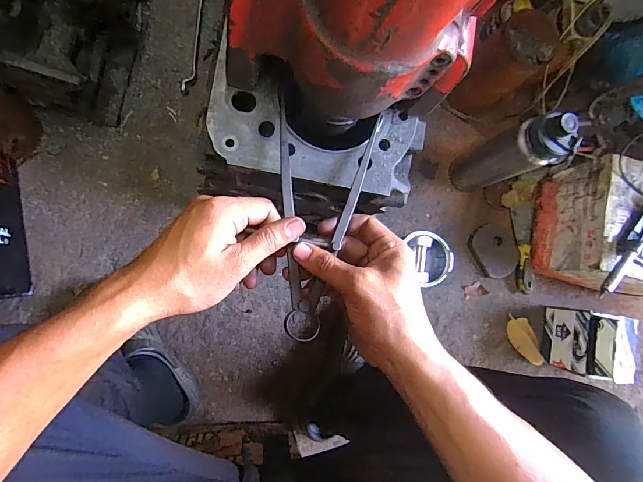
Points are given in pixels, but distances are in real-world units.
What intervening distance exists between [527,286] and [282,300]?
50.9 cm

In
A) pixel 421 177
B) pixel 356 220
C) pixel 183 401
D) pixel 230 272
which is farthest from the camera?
pixel 421 177

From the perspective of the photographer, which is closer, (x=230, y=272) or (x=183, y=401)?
(x=230, y=272)

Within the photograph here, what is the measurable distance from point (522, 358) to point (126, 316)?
79.2 cm

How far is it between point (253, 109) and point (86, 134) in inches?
18.56

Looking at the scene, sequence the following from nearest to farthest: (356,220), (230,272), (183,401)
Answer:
(230,272) → (356,220) → (183,401)

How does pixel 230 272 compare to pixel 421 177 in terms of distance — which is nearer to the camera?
pixel 230 272

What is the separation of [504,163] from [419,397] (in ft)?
1.66

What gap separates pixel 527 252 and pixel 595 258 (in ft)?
0.47

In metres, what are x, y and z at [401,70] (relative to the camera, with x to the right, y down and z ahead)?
(0.047, -0.101, 0.221)

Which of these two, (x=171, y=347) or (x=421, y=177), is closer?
(x=171, y=347)

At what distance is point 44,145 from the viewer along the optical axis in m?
0.64

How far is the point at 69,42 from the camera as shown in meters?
0.56

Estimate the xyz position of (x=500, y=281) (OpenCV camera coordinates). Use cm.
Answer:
(37.6, 8.5, 78.8)

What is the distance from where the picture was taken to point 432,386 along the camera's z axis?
0.28 meters

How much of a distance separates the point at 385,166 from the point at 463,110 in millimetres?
534

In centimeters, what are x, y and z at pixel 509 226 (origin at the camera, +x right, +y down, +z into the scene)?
(40.2, -3.0, 79.9)

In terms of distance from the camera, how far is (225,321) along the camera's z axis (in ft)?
2.25

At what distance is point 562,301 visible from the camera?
32.04 inches

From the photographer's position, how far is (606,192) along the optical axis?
2.181 ft

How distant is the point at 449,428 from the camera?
0.28m

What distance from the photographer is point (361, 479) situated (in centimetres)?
60.2

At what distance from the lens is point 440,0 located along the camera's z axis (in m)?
0.17
